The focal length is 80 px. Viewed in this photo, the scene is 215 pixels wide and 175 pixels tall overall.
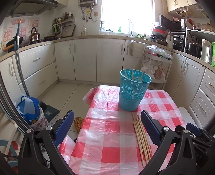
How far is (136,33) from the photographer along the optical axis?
4.275 ft

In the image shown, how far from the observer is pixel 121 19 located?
3.919 feet

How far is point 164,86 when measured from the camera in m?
1.086

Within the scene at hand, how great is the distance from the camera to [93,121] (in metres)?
0.295

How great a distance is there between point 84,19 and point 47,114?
1.714m

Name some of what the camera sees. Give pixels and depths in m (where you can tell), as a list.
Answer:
- mop handle (19, 60)
- red-checked tablecloth (107, 134): 0.252 m
- white trolley (155, 64): 0.806 m
- turquoise cut-out bin (133, 91): 0.290 m
- blue-and-white bag (31, 112)

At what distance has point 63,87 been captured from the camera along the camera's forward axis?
4.048 ft

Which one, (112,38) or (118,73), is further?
(118,73)

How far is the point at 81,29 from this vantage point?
1.278 metres

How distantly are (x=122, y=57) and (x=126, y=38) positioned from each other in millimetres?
259

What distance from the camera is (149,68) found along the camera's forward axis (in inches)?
32.93

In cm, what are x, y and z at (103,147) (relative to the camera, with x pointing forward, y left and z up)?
(20.8, 1.0, -18.5)

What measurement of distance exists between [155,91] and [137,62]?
660mm

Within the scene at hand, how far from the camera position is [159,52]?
0.703 m

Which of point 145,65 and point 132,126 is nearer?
point 132,126

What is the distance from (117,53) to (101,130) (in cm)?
98.5

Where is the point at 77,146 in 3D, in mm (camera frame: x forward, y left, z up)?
(196, 91, -183)
